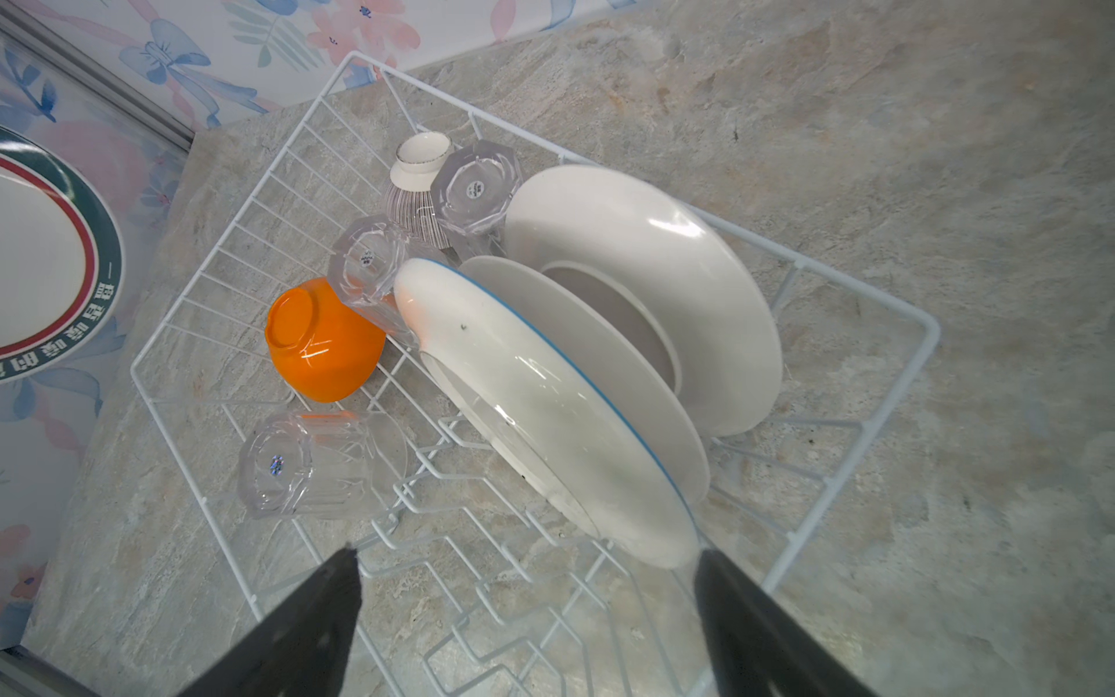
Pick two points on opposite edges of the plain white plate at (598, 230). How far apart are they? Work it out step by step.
Physical size ≈ 14.9 cm
Edges: (535, 175), (776, 395)
Apparent size = √((776 - 535)² + (395 - 175)²) = 326 px
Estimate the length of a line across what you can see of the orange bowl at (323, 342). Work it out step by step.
Physical size ≈ 10.2 cm
Edges: (274, 302), (363, 382)
Apparent size = √((363 - 274)² + (382 - 302)²) = 120 px
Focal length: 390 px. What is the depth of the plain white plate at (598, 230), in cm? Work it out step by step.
Distance = focal length × physical size / apparent size = 390 × 14.9 / 326 = 17.8 cm
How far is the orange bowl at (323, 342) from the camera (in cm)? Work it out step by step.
Distance = focal length × physical size / apparent size = 390 × 10.2 / 120 = 33.1 cm
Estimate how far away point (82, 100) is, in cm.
57.2
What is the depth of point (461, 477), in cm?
33.1
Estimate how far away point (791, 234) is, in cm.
29.2
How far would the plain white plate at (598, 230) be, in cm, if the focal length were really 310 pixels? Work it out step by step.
Distance = focal length × physical size / apparent size = 310 × 14.9 / 326 = 14.2 cm
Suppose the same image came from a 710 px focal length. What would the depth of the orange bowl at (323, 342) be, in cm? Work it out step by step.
Distance = focal length × physical size / apparent size = 710 × 10.2 / 120 = 60.3 cm
